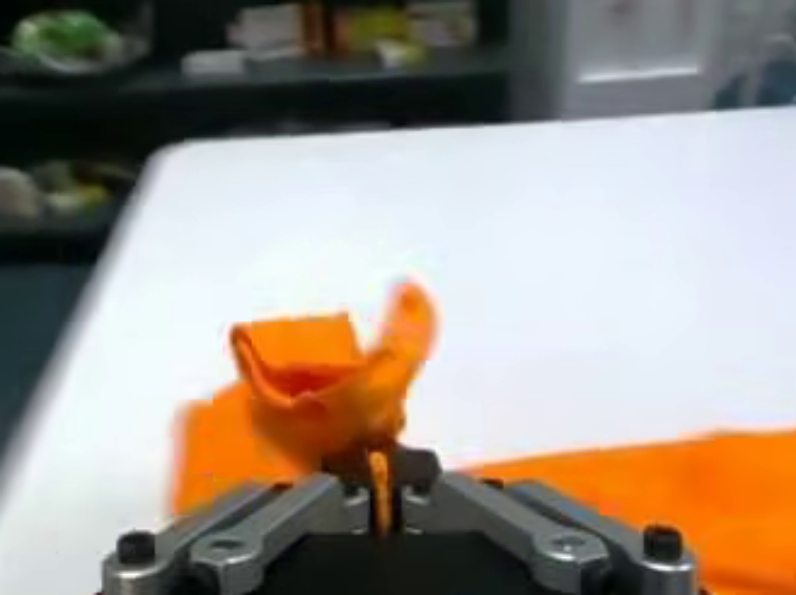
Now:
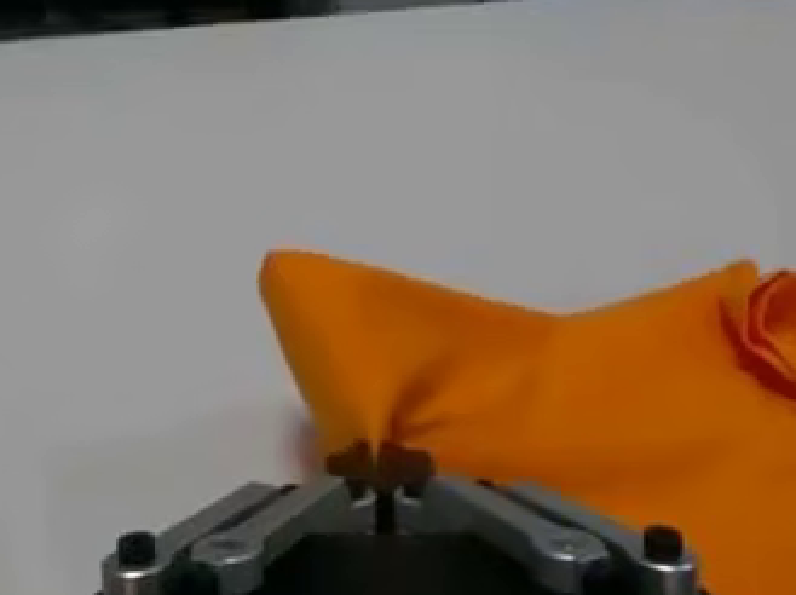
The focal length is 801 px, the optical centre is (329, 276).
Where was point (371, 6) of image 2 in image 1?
[591, 114]
